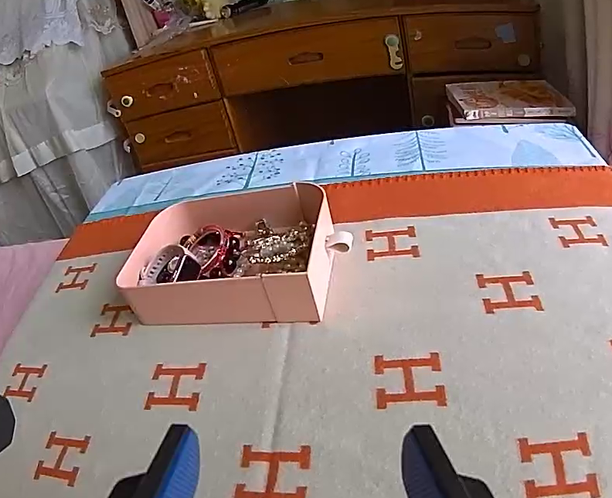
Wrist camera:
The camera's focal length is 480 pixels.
Prompt: I'd like the distance from the camera to point (145, 373). Give it in cm.
Response: Roughly 35.6 cm.

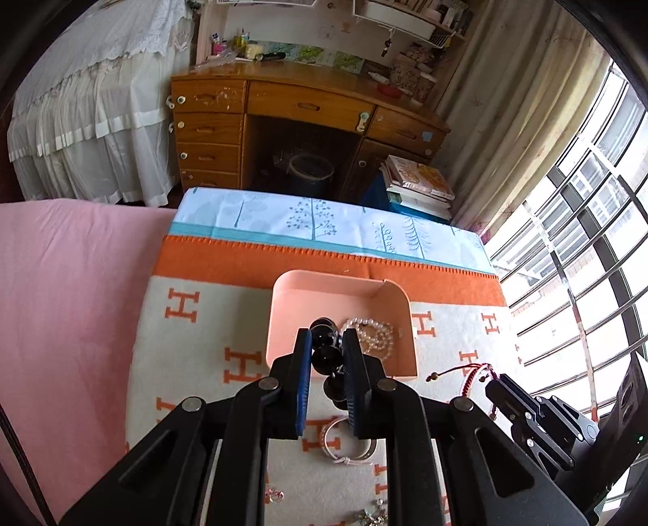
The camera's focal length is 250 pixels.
Prompt: I'd like the distance from the camera to point (182, 357). Give it in cm.
Response: Roughly 25.8 cm.

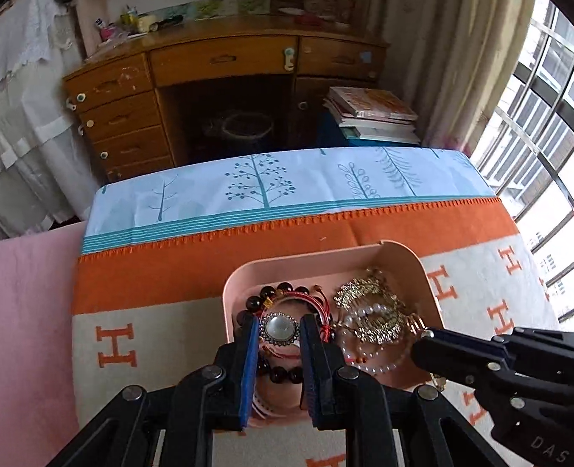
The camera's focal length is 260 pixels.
Prompt: I'd like the distance from the camera to point (477, 248). Give it in cm.
Response: Roughly 29.4 cm.

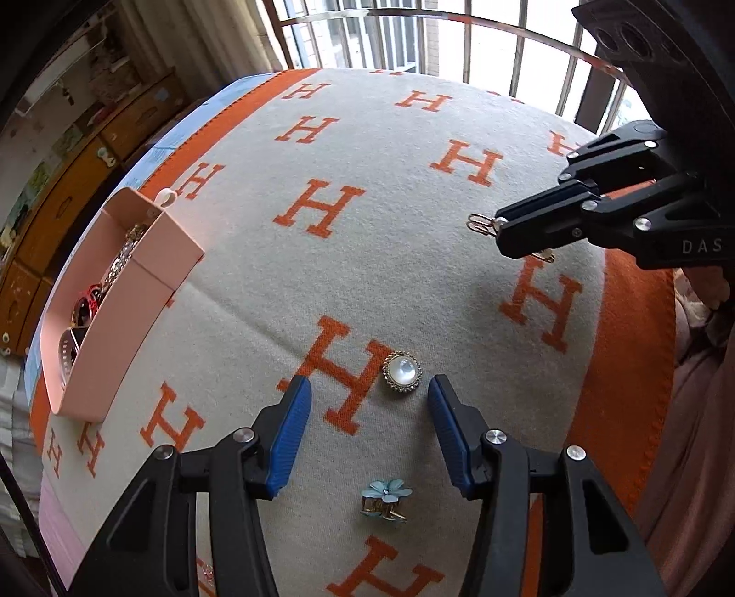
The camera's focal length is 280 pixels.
Prompt: I'd like the distance from the camera to point (225, 304). Give it in cm.
Response: Roughly 15.7 cm.

